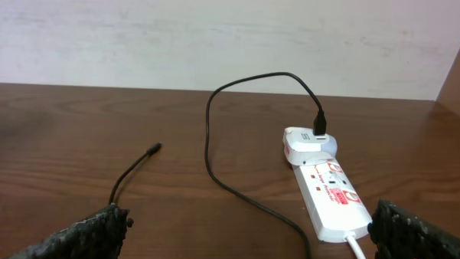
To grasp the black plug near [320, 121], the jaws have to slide right.
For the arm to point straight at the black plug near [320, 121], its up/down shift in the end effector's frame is 51 mm down.
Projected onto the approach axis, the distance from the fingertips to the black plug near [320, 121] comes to 247 mm.
